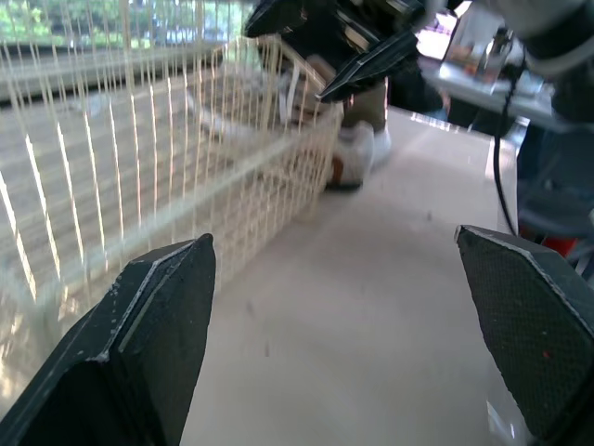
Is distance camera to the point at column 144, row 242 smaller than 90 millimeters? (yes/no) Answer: no
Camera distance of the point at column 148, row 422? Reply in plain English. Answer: Roughly 61 millimeters.
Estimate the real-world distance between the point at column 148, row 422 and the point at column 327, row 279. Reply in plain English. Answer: Around 216 millimeters, point to point.
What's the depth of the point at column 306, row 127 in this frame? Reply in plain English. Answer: It's about 293 millimeters away.
